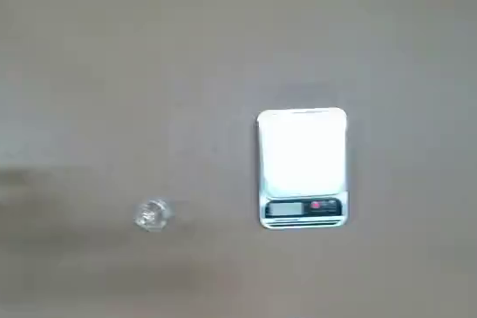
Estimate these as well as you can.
Set the gripper width for the scale: how wide is it?
(A) 5.7 inches
(B) 8.8 inches
=> A
What is the maximum extent of the scale?
(A) 5.6 inches
(B) 8.0 inches
(C) 4.0 inches
(D) 2.8 inches
=> B
Depth estimate for the scale, please.
(A) 43.3 inches
(B) 22.4 inches
=> B
